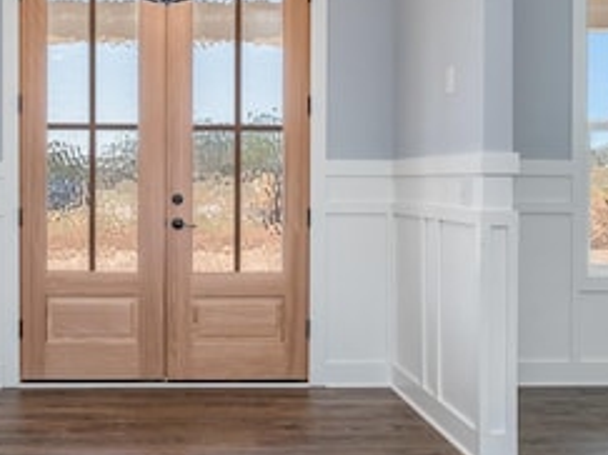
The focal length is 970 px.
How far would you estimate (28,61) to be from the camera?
16.5 feet

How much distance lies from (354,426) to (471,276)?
3.02 feet

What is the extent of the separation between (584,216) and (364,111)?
1320mm

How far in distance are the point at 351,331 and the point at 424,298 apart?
678 mm

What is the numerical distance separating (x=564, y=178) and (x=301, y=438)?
7.23 ft

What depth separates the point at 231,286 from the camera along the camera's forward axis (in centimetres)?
522

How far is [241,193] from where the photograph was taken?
5.22 m

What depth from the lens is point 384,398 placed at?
504 cm

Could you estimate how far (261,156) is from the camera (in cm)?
523

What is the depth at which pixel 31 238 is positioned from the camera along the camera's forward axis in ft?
16.6

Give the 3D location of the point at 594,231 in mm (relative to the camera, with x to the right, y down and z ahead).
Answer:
(1588, 15, 5625)

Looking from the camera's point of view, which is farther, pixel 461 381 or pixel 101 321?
pixel 101 321

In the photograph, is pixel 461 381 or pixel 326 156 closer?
pixel 461 381

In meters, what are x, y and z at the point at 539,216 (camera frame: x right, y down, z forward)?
(1.25, -0.07, 5.43)

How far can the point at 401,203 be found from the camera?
16.8 ft

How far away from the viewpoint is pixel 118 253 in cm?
514

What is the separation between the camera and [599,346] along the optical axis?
5.52 meters

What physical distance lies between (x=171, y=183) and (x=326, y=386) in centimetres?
136

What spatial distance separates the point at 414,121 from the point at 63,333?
2.14 meters

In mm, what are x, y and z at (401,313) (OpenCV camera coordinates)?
(494, 446, 5172)
